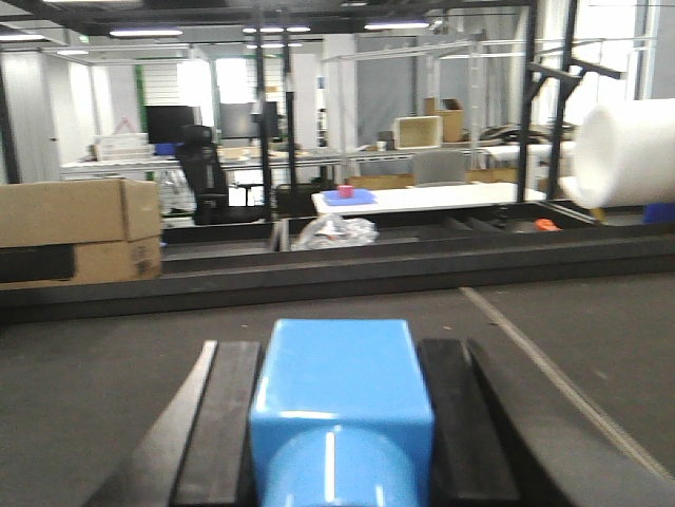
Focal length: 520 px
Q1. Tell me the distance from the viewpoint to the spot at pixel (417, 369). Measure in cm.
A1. 9.4 cm.

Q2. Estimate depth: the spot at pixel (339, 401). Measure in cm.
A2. 8.3 cm.

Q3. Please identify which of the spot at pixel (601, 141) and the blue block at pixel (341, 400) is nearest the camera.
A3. The blue block at pixel (341, 400).

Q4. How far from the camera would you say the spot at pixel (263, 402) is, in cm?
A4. 8.4 cm.

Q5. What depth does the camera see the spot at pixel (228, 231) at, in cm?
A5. 181.3 cm.

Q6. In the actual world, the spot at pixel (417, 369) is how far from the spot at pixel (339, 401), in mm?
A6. 18 mm.

